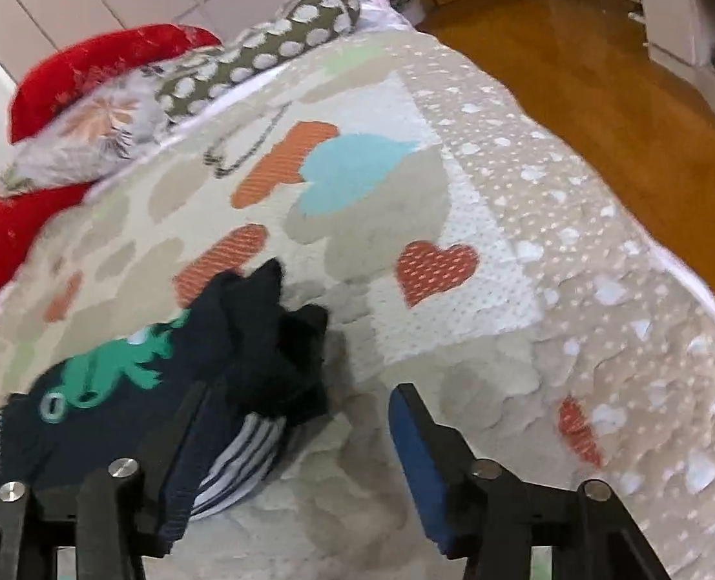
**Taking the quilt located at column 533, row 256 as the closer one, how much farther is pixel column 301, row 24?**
~0.348 meters

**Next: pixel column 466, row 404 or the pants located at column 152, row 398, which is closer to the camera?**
pixel column 466, row 404

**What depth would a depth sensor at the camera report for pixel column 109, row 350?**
~0.243 meters

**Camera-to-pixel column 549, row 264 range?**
~0.179 meters

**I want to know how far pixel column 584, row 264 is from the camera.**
~0.172 meters

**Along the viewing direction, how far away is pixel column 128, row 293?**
~0.327 meters

